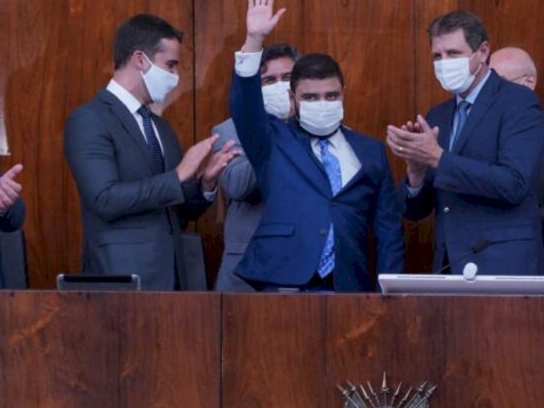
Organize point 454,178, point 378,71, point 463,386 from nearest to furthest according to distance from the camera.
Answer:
point 463,386
point 454,178
point 378,71

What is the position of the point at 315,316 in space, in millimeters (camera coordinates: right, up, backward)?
(103, -267, -7449)

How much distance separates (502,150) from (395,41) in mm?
2528

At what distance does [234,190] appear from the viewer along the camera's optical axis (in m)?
9.69

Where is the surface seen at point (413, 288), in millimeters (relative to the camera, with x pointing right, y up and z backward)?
(335, -200, -7433)

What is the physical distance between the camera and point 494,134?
9021 mm

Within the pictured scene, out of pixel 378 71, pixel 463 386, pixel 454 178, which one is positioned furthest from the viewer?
pixel 378 71

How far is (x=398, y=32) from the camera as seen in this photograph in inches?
449

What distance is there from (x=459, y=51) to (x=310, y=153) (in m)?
0.54

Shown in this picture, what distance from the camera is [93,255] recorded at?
9.21 meters

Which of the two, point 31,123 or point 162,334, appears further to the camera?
point 31,123

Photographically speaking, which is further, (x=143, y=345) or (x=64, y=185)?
(x=64, y=185)

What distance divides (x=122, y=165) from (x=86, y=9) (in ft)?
7.92

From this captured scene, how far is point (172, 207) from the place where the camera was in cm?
940

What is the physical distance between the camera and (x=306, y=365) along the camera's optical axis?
7.43 m

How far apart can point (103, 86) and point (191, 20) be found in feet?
1.32

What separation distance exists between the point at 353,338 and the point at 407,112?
13.2ft

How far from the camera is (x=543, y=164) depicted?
9927 millimetres

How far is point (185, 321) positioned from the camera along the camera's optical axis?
24.7 feet

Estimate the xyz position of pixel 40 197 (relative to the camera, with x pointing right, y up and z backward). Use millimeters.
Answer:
(-850, 24, -11534)

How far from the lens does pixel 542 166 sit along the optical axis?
391 inches

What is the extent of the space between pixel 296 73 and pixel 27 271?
1.82 meters

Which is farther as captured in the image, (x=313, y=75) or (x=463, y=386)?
(x=313, y=75)
